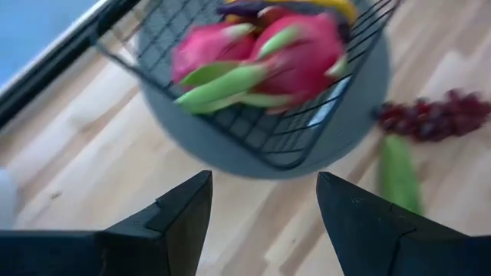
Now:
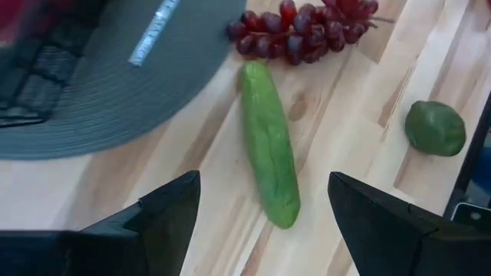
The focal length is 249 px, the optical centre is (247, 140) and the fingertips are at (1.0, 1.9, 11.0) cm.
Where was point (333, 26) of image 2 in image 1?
[459, 118]
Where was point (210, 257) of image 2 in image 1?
out of view
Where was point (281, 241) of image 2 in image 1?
out of view
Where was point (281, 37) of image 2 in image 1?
[416, 121]
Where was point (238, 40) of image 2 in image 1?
[381, 120]
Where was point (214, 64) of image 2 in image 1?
[362, 133]
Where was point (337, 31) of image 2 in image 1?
[461, 122]
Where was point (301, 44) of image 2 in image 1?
[432, 129]
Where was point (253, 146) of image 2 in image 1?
[391, 195]
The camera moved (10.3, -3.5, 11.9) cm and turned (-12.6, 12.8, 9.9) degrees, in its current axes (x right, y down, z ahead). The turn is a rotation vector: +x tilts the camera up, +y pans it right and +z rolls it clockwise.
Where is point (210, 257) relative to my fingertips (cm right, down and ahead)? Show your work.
In image 1: out of view, so can't triangulate
Depth by eye: about 24.1 cm
Right of the camera: about -3.6 cm
Down from the camera: about 11.5 cm
From the fingertips = (right, down, depth) - fingertips = (-3.6, 11.5, 24.1) - (1.0, 1.9, 11.0) = (-4.6, 9.6, 13.1) cm
Is that point where the fingertips would close? no
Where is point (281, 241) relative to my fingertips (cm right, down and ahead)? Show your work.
In image 1: out of view, so can't triangulate
Depth by eye: about 26.1 cm
Right of the camera: about 3.7 cm
Down from the camera: about 10.7 cm
From the fingertips = (right, down, depth) - fingertips = (3.7, 10.7, 26.1) - (1.0, 1.9, 11.0) = (2.7, 8.8, 15.1) cm
Is that point where the fingertips would close? no
